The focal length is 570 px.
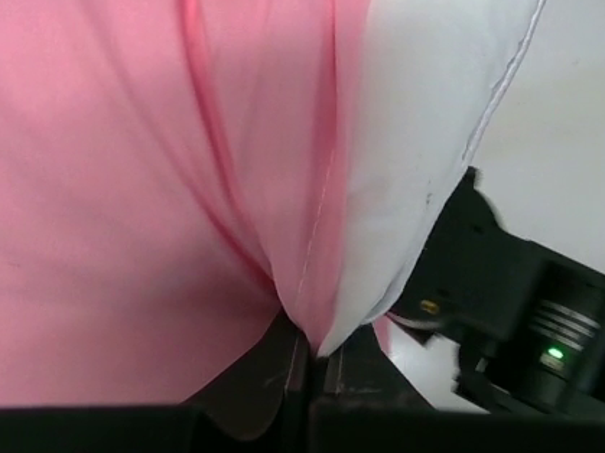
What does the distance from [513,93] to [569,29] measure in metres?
0.100

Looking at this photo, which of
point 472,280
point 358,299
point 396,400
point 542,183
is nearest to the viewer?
point 396,400

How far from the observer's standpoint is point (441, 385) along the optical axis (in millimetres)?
536

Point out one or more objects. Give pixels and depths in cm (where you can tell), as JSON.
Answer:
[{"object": "pillow", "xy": [439, 54], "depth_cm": 14.9}, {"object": "pillowcase", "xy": [72, 140]}]

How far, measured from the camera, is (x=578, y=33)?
1.899ft

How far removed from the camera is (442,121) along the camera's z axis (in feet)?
0.484

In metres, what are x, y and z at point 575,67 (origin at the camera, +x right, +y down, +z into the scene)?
(0.287, -0.168, 0.580)

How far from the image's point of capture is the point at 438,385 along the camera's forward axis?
53.5 cm

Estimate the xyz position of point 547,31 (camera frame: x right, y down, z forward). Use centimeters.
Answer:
(25.1, -20.0, 56.7)

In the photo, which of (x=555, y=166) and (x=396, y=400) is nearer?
(x=396, y=400)

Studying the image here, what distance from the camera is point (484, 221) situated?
0.204 metres

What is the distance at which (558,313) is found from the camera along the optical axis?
219 millimetres

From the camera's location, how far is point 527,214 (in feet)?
1.856

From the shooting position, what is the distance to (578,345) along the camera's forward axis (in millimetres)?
219

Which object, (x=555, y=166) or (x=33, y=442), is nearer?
(x=33, y=442)

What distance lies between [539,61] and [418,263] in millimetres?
453

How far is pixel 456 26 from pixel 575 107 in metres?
0.501

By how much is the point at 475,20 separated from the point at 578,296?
12.4 cm
